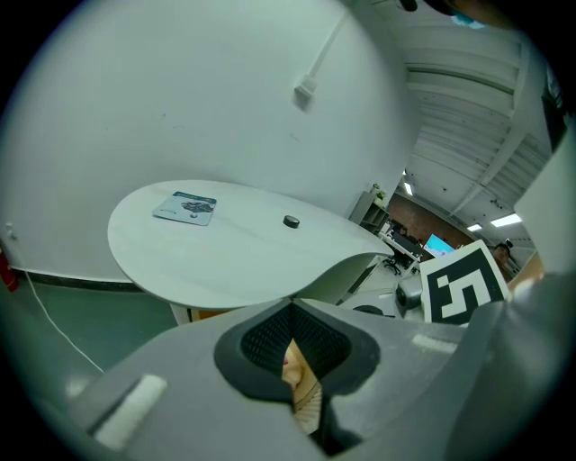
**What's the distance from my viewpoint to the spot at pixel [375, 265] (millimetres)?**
1549

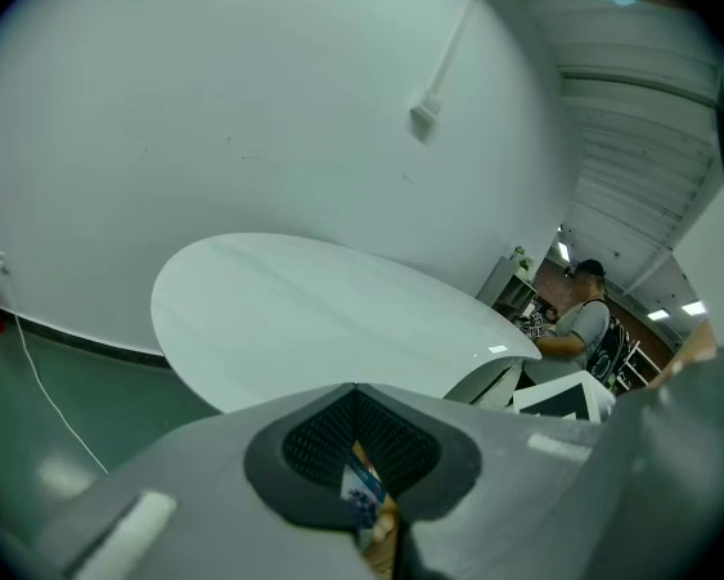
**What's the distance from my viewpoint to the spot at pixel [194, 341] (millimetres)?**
146

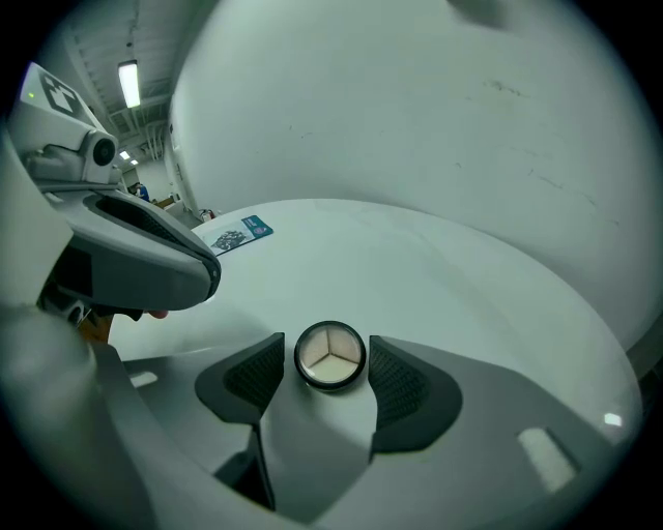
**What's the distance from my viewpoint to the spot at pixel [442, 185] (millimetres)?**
273

